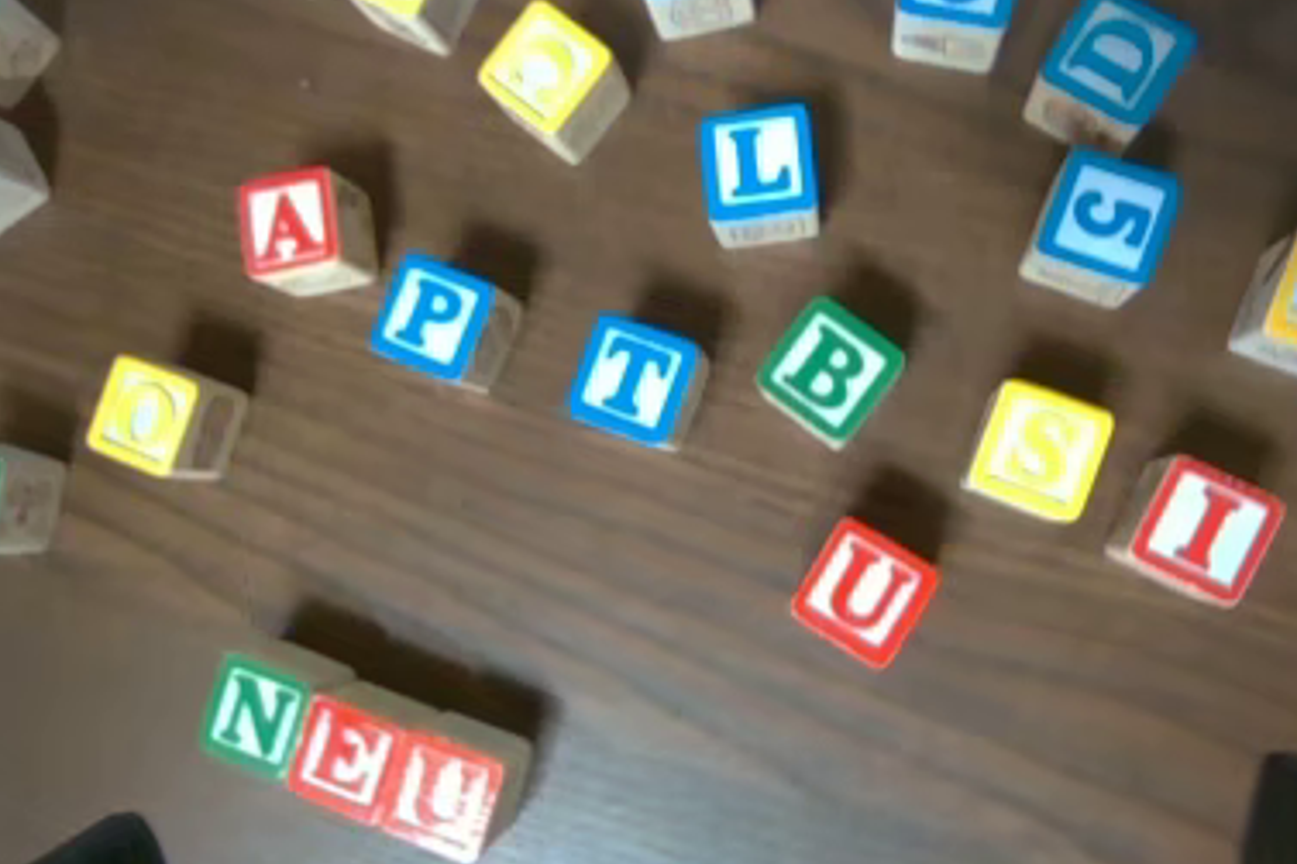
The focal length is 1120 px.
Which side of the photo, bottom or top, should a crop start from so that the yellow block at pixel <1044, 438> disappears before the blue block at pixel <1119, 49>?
bottom
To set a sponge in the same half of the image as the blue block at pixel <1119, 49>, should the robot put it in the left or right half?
right
